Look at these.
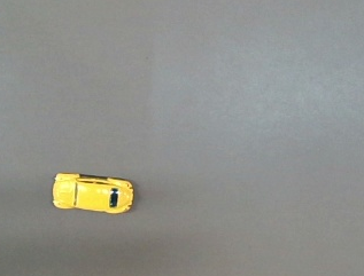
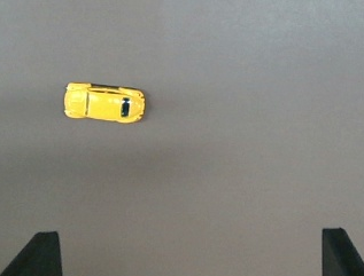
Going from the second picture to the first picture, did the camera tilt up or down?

up

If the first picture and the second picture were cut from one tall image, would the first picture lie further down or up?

up

